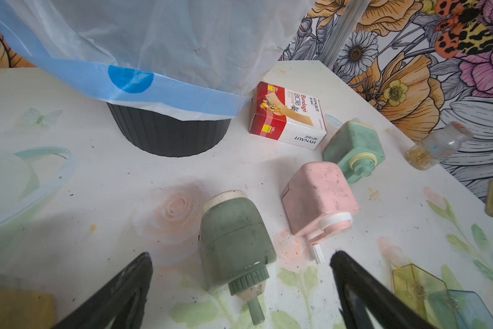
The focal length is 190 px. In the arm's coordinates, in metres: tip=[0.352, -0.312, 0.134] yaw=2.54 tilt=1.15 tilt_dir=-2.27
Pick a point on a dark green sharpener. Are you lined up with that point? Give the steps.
Dark green sharpener: pixel (238, 236)
Spot straight below the gripper: (228, 279)
Offset right in the image ≈ 0.005 m
Offset up in the image ≈ 0.026 m
Image right, in the arm's axes = (cos(yaw), sin(yaw)) = (cos(2.54), sin(2.54)) = (-0.824, 0.566)
Image up, in the arm's axes = (-sin(yaw), cos(yaw)) = (-0.566, -0.824)
Move = offset right × image right + offset up × image up = 0.005 × (-0.824, 0.566) + 0.026 × (-0.566, -0.824) = (-0.019, -0.019) m
New position = tip + move = (0.352, -0.312) + (-0.019, -0.019) = (0.333, -0.331) m
Distance to move = √((-0.019)² + (-0.019)²) = 0.027 m
Lined up (within 0.02 m)? 0.027 ≥ 0.02, so no
